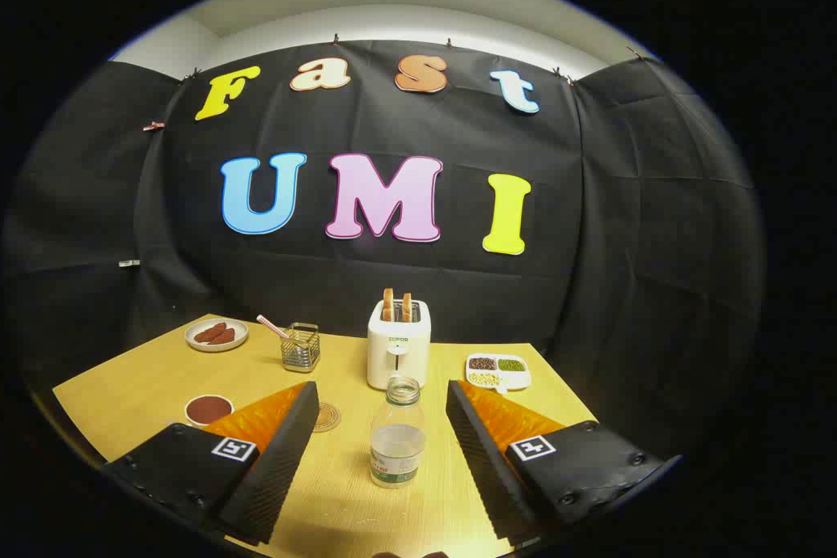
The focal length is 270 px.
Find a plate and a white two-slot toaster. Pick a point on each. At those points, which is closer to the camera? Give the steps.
Plate: pixel (212, 322), depth ~ 72.3 cm
White two-slot toaster: pixel (399, 338), depth ~ 47.5 cm
Depths: 47.5 < 72.3
Answer: white two-slot toaster
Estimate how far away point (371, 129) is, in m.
0.750
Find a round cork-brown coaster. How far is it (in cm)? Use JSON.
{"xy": [327, 421], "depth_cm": 37.7}
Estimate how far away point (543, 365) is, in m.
0.586
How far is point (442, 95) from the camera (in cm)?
71.3
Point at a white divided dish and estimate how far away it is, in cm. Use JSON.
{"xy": [513, 381], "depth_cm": 50.2}
